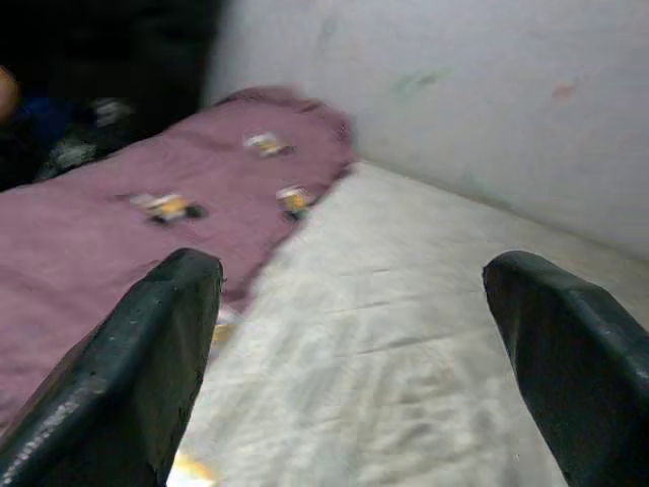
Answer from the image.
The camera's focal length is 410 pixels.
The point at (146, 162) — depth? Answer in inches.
35.0

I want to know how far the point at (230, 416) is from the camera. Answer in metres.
0.487

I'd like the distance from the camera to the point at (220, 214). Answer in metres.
0.829

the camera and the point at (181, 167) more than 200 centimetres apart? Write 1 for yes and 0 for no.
0

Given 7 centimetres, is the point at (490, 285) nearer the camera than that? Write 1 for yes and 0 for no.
0

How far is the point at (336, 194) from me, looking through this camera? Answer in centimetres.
108.0

